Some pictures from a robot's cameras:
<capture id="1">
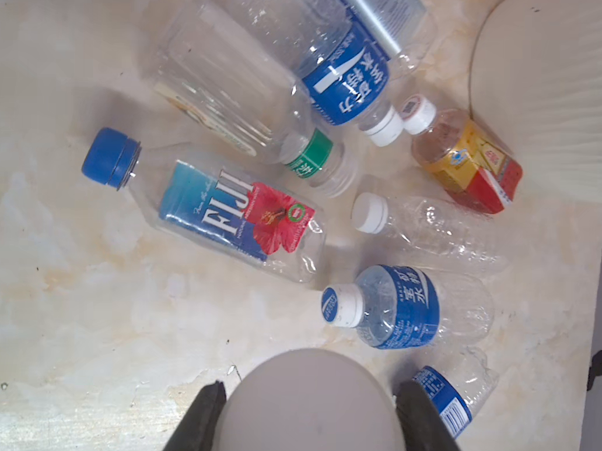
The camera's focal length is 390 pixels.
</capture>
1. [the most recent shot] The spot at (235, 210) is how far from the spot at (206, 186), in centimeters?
2.4cm
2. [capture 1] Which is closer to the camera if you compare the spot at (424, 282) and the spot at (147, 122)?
the spot at (147, 122)
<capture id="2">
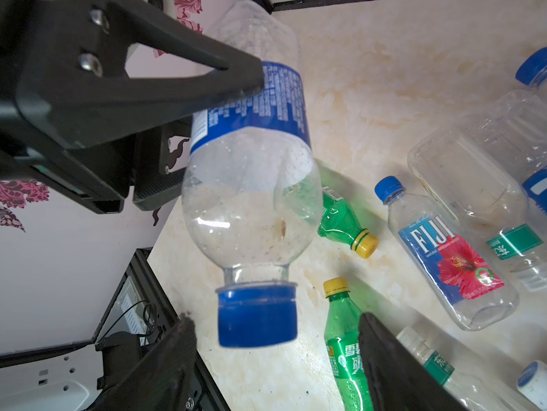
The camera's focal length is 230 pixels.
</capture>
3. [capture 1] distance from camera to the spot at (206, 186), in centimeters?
23.8cm
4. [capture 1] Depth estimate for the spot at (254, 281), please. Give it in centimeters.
31.8cm
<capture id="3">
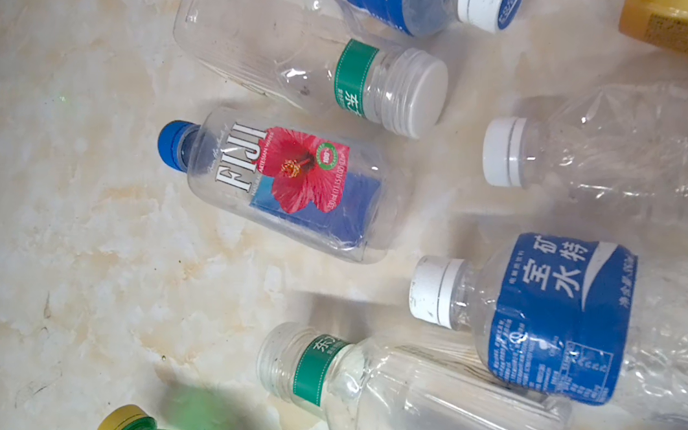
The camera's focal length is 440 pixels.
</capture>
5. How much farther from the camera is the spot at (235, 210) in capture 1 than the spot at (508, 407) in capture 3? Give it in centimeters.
8.5cm
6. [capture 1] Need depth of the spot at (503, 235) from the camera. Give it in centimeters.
45.3cm
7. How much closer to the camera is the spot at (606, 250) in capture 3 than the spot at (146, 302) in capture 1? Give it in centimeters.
12.0cm
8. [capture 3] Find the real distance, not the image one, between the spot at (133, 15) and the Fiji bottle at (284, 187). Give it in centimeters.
25.6cm
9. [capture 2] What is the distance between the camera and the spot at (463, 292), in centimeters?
21.9cm
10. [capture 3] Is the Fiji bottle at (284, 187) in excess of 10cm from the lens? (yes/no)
yes
